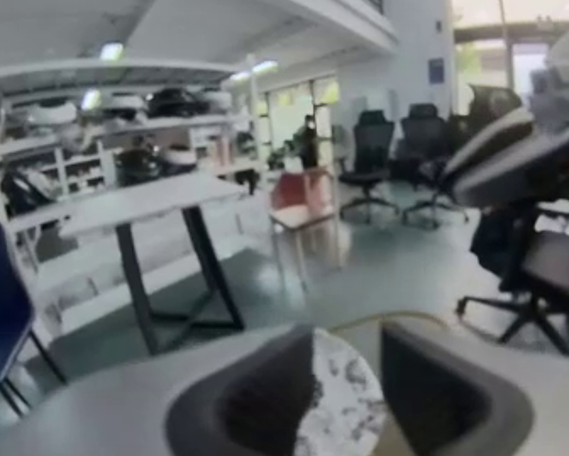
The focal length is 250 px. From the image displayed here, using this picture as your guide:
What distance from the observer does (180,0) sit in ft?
7.079

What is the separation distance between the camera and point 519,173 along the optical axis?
0.118 m

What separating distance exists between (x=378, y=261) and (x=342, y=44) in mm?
4249

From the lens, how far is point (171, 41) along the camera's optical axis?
3.158m

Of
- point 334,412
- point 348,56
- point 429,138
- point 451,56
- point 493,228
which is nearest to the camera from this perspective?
point 334,412

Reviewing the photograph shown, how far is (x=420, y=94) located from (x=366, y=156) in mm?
2340

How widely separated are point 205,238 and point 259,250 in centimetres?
117.6

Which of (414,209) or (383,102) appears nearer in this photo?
(414,209)

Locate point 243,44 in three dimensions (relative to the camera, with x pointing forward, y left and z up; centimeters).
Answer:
(370.0, 82.7, 302.0)

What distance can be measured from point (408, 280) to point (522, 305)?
71.2cm

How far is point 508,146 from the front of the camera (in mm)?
154

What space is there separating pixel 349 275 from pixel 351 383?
126.3 cm

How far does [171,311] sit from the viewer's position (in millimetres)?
1568

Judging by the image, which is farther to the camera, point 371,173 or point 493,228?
point 371,173

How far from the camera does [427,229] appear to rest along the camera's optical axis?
1.991 metres

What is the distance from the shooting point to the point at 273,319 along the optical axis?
4.639ft

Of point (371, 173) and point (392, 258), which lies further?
point (371, 173)

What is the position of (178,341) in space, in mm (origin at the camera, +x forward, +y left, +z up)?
(1277, 555, -582)

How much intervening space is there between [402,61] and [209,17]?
3.244m

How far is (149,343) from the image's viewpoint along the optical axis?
1.096m

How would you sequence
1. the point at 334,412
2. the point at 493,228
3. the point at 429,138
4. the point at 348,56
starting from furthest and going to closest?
1. the point at 348,56
2. the point at 429,138
3. the point at 493,228
4. the point at 334,412

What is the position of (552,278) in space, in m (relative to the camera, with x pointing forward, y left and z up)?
(0.502, -0.788, -0.185)

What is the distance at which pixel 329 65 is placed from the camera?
4.583 metres
